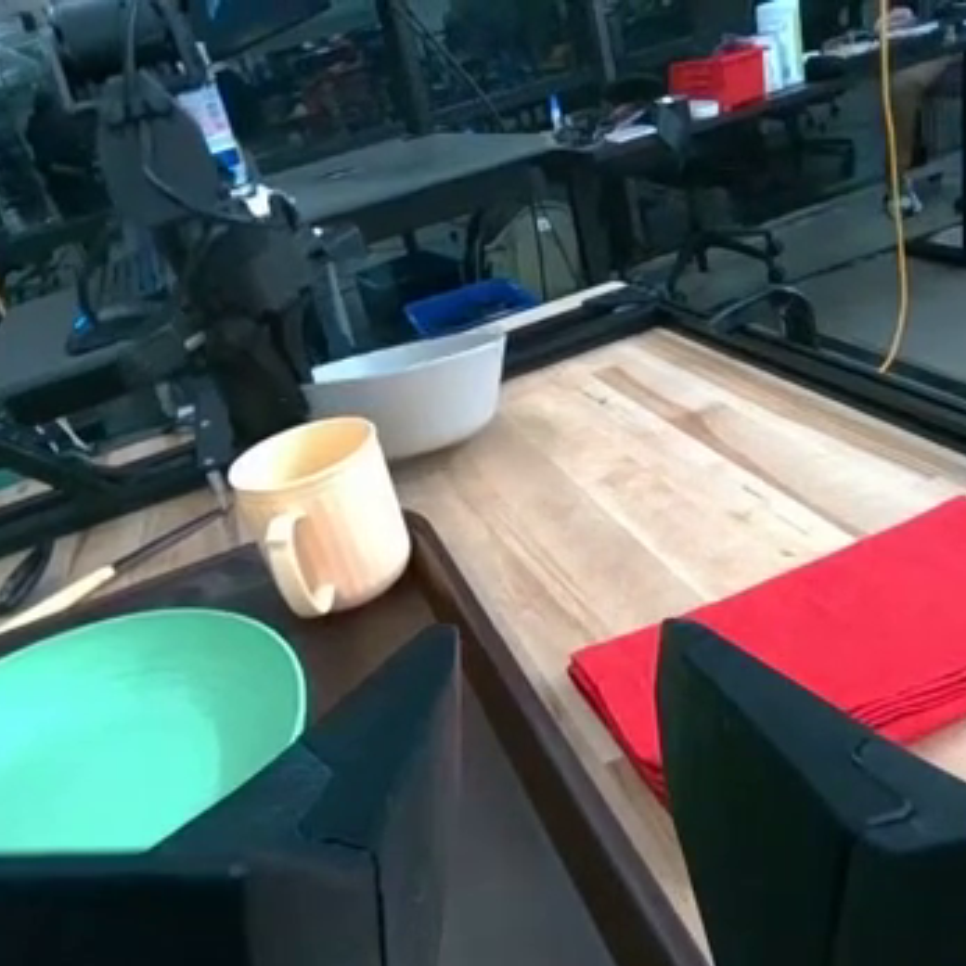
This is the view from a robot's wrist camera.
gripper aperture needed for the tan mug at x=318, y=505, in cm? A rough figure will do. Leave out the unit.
8

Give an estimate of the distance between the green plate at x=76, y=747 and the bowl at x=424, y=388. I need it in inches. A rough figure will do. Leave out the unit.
12

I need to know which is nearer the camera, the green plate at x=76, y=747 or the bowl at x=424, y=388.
green plate

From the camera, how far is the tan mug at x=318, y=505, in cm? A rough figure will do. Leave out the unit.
48

